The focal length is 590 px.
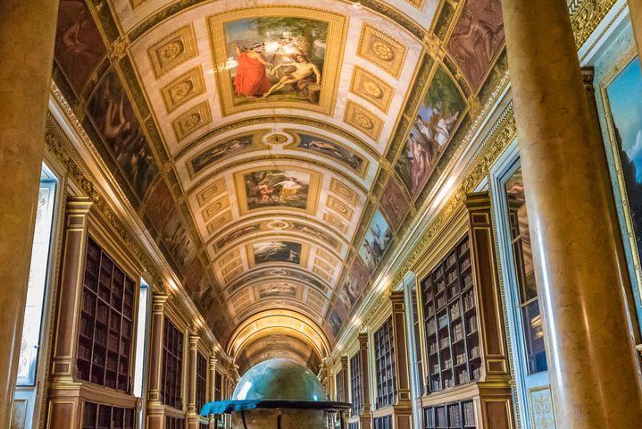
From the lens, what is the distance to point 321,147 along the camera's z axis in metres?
17.7

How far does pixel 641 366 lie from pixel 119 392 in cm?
1053

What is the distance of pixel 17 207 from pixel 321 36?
947cm

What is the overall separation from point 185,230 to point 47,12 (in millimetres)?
14782

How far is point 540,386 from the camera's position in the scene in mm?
9077

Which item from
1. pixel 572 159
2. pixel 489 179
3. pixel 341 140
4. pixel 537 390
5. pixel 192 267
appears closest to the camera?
pixel 572 159

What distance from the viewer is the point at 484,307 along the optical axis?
11.1m

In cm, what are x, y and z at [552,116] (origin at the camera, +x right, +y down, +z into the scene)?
(200, -85, 528)

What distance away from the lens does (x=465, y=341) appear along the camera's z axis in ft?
40.1

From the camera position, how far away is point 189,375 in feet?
78.7

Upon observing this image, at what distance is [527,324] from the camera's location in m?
9.70

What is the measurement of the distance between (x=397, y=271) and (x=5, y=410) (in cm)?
1501

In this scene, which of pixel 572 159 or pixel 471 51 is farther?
pixel 471 51

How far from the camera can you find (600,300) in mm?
4724

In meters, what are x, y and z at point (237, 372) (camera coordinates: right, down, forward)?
(-6.48, 12.15, 44.35)

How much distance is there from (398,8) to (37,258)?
8.09m

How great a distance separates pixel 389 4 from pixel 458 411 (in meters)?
8.28

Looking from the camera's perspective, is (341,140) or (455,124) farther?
(341,140)

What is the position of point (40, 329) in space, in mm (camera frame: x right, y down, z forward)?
(-4750, 1943, 9554)

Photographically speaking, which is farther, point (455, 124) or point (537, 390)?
point (455, 124)

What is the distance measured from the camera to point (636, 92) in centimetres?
701

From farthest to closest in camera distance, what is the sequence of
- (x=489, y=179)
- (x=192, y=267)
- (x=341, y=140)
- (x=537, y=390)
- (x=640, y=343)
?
(x=192, y=267) > (x=341, y=140) > (x=489, y=179) > (x=537, y=390) > (x=640, y=343)

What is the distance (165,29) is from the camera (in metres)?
11.5
